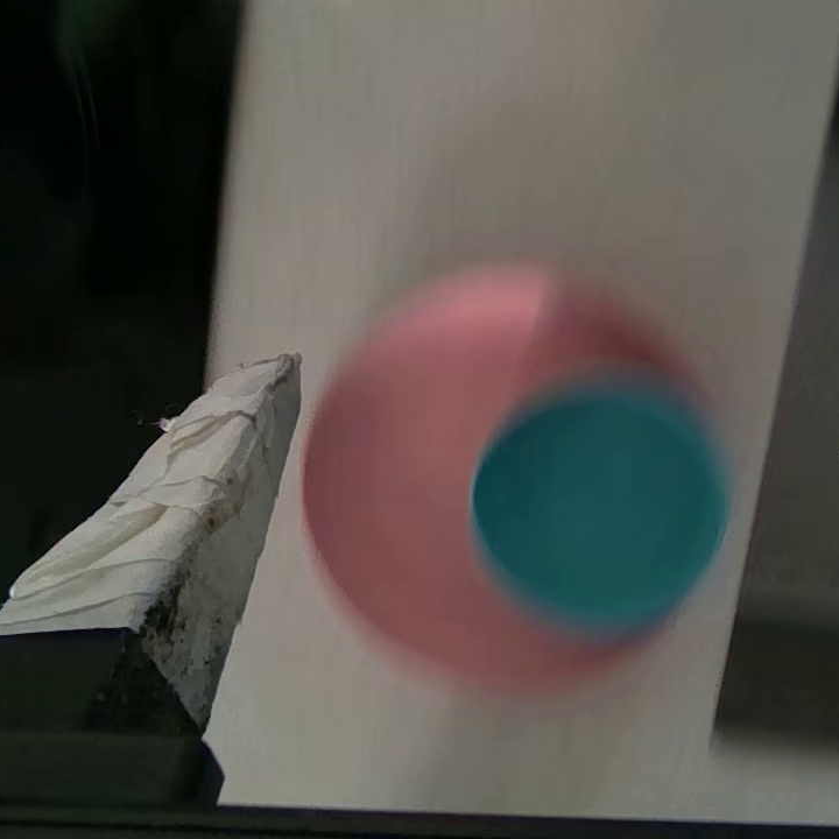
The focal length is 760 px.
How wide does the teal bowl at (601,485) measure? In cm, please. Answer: ~12.1cm.
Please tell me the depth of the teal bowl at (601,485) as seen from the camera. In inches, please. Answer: ~14.3in.
